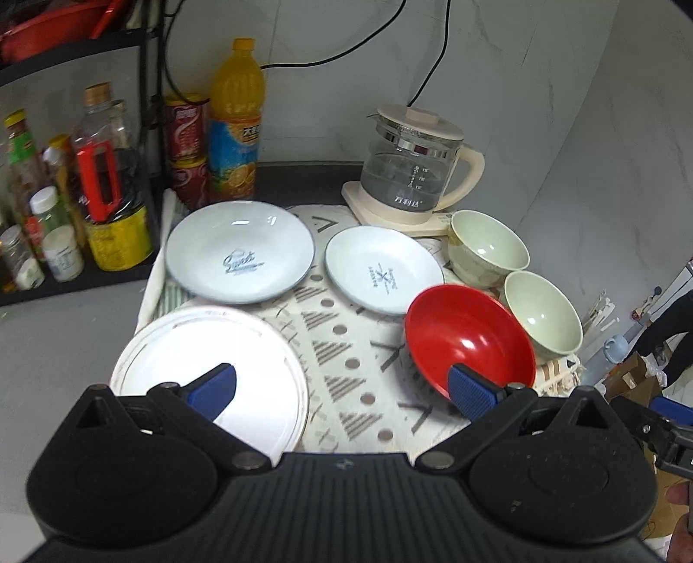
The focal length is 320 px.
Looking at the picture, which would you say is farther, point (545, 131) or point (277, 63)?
point (545, 131)

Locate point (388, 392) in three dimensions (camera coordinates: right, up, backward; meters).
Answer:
(0.049, -0.116, -0.345)

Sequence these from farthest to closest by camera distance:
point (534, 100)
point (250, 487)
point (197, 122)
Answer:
1. point (534, 100)
2. point (197, 122)
3. point (250, 487)

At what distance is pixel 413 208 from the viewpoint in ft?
1.654

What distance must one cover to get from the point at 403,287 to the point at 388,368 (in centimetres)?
13.5

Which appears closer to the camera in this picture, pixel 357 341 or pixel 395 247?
pixel 357 341

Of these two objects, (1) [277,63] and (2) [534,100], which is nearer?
(1) [277,63]

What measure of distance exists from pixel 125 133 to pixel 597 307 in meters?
1.022

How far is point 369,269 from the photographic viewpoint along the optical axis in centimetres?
46.5

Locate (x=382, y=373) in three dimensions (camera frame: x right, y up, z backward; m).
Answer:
(0.044, -0.098, -0.360)

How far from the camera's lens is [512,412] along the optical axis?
77 mm

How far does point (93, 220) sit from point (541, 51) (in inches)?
37.73

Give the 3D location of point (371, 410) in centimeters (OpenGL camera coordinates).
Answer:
(2.9, -13.0, -32.6)

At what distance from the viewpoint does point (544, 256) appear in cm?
98.8

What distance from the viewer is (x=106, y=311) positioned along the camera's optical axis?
1.075 feet

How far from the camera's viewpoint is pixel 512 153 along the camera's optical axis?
2.524ft

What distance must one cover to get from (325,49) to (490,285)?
1.538ft

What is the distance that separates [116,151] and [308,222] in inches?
12.45

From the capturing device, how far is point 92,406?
0.227 ft

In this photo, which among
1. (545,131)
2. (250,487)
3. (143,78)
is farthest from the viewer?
(545,131)

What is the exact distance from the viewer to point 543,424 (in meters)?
0.081

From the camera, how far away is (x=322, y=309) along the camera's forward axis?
403 mm

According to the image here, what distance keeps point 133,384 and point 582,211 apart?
1177 millimetres
